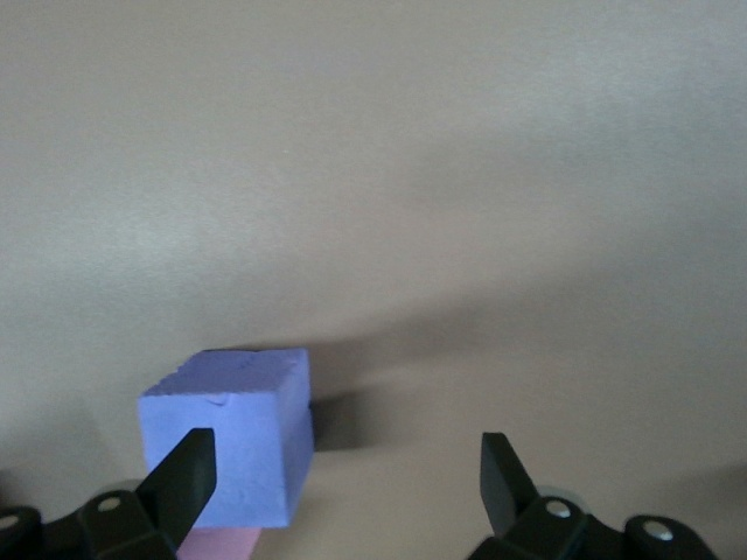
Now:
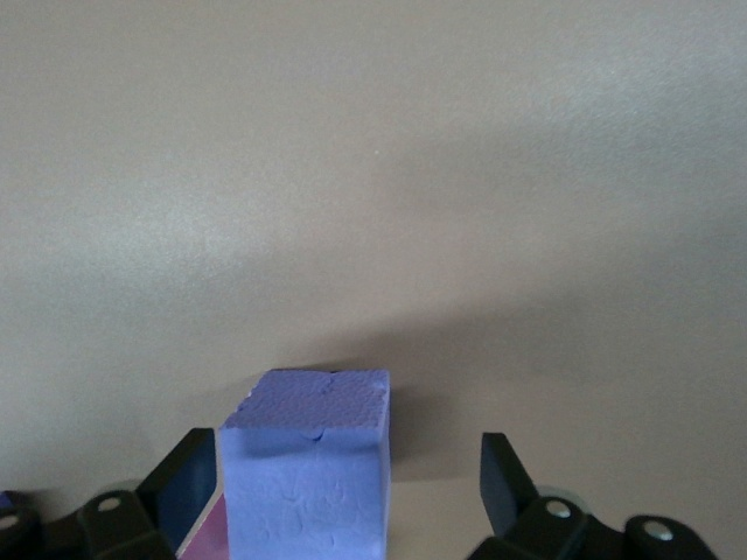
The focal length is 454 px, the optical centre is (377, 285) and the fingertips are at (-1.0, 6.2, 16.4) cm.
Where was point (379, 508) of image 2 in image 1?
[282, 463]
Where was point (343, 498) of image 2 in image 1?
[249, 456]
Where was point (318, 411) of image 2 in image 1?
[229, 381]
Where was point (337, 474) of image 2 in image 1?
[242, 435]
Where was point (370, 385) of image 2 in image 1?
[284, 360]
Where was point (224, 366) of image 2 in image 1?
[163, 351]
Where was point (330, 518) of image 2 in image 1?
[239, 474]
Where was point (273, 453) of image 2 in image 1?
[185, 417]
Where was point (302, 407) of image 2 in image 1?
[217, 379]
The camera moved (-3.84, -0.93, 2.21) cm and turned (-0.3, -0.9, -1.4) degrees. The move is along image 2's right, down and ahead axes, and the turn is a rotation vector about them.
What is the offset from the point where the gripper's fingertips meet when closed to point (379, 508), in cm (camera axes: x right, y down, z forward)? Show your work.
Match in image 1: (282, 463)
Lens distortion: small
Corrected for the turn = (282, 463) rotated by (0.3, 0.9, 1.4) degrees = (285, 457)
Parallax in x = 285 − 379 = -94 px
Pixels from centre = 285 − 377 = -92 px
Depth = (focal length × move right − pixels from centre × move ahead) ÷ parallax = (454 × (-3.84) − (-92) × 2.21) ÷ (-94) = (-1743.36 − (-203.32)) ÷ (-94) = -1540.04 ÷ (-94) = 16.4 cm
Right of the camera = (x − centre x) × depth ÷ focal length = (379 − 377) × 16.4 ÷ 454 = 0.1 cm
Down from the camera = (y − centre y) × depth ÷ focal length = (508 − 285) × 16.4 ÷ 454 = 8.1 cm
Offset = (right, down, depth) − fingertips = (0.1, 8.1, 16.4) − (-1.0, 6.2, 16.4) = (1.1, 1.9, 0.0) cm
Would closing now pinch that exact spot? no
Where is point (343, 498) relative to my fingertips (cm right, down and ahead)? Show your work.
Match in image 1: (249, 456)
Lens distortion: small
Corrected for the turn = (249, 456) rotated by (0.3, 0.9, 1.4) degrees = (253, 449)
Parallax in x = 253 − 343 = -90 px
Pixels from centre = 253 − 377 = -124 px
Depth = (focal length × move right − pixels from centre × move ahead) ÷ parallax = (454 × (-3.84) − (-124) × 2.21) ÷ (-90) = (-1743.36 − (-274.04)) ÷ (-90) = -1469.32 ÷ (-90) = 16.3 cm
Right of the camera = (x − centre x) × depth ÷ focal length = (343 − 377) × 16.3 ÷ 454 = -1.2 cm
Down from the camera = (y − centre y) × depth ÷ focal length = (498 − 285) × 16.3 ÷ 454 = 7.6 cm
Offset = (right, down, depth) − fingertips = (-1.2, 7.6, 16.3) − (-1.0, 6.2, 16.4) = (-0.2, 1.4, -0.1) cm
Would closing now pinch that exact spot? maybe
